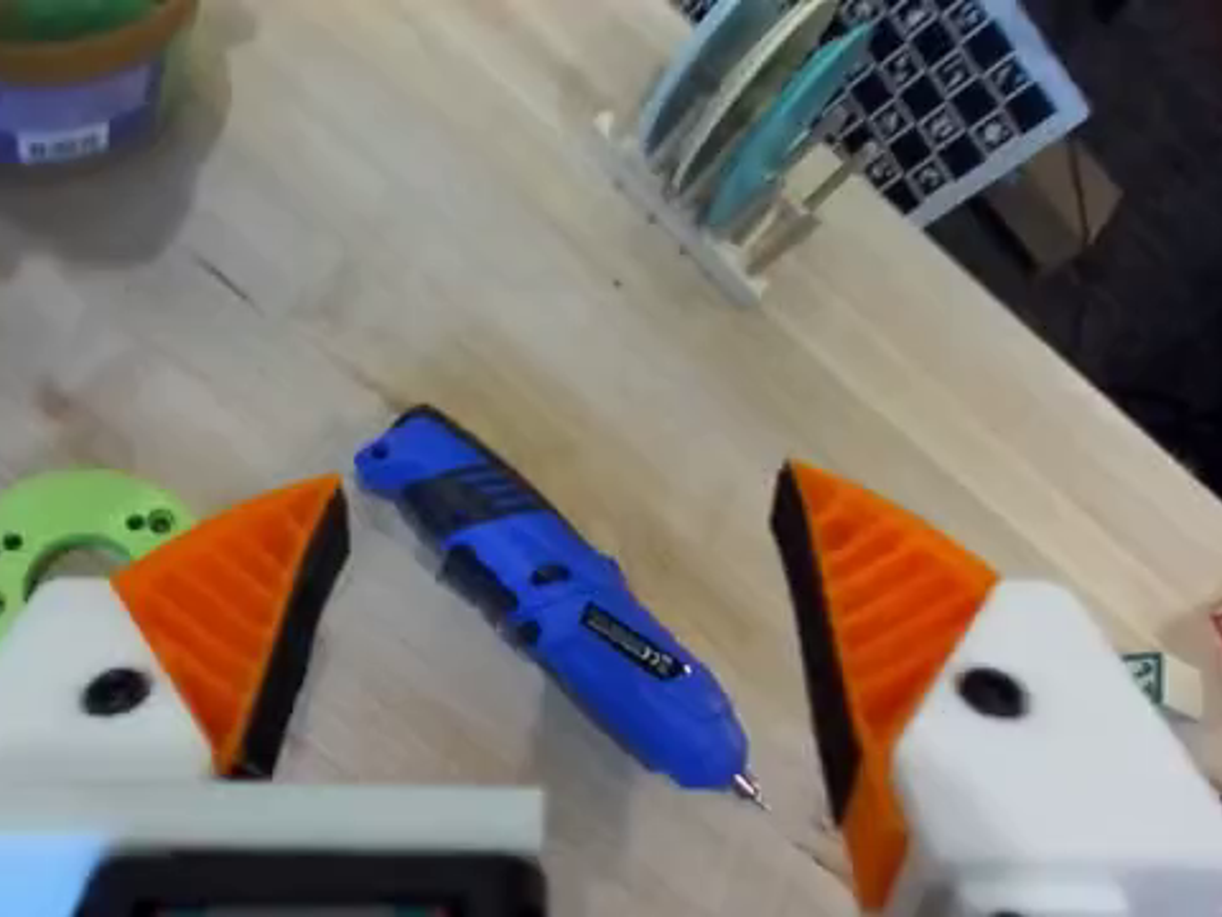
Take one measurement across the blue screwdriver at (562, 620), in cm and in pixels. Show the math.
Physical size ≈ 5.4 cm
Edges: (528, 657), (617, 563)
Size in the image = √((617 - 528)² + (657 - 563)²) = 129 px
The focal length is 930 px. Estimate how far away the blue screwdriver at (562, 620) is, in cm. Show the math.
Depth = focal length × physical size / size in the image = 930 × 5.4 / 129 = 38.9 cm
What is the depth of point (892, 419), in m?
0.523
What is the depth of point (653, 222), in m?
0.498
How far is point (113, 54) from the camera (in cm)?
30.7
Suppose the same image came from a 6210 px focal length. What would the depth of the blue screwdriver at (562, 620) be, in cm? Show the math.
Depth = focal length × physical size / size in the image = 6210 × 5.4 / 129 = 260.0 cm
